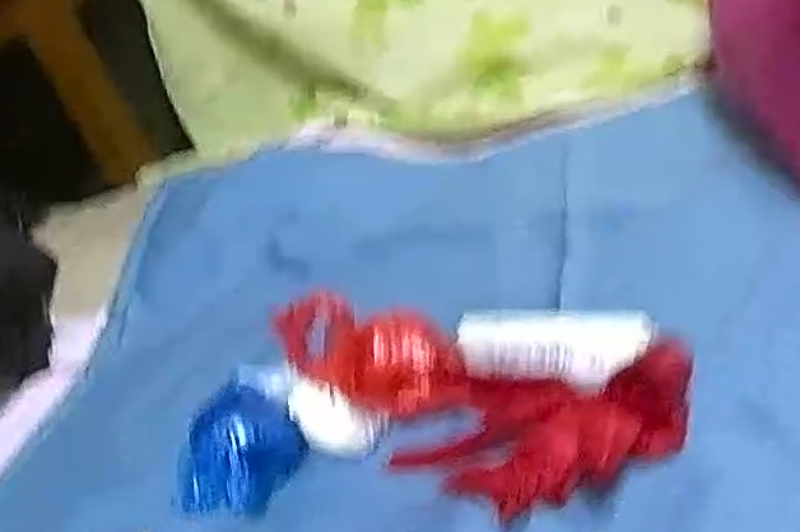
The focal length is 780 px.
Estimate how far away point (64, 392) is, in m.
0.804
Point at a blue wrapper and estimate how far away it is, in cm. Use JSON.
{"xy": [246, 444], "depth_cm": 46.4}
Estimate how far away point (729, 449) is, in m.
0.338
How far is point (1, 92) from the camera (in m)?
1.138
